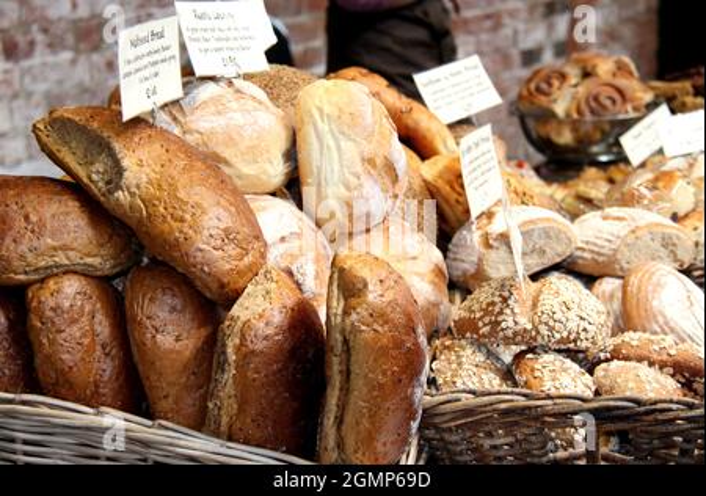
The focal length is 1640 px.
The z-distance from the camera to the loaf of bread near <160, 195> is 1.56 m.
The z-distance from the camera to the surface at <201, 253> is 1.55 m.
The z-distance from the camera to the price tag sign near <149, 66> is 1.68 m.
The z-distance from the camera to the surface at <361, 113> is 1.77 m.
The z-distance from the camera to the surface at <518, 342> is 1.76 m.
